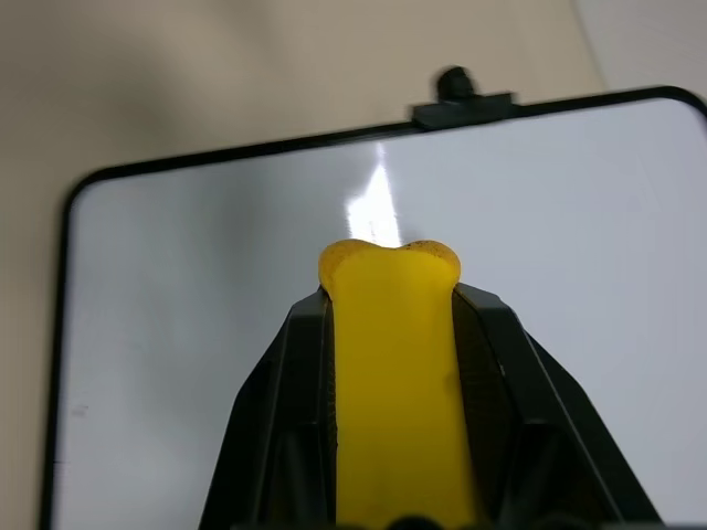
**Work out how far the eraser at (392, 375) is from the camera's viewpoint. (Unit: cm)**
8.4 centimeters

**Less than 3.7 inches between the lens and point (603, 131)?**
no

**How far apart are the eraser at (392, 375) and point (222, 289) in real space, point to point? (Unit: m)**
0.059 meters

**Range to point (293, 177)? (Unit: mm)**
130 millimeters

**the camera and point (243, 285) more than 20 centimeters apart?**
no

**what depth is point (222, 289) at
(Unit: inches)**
4.7 inches

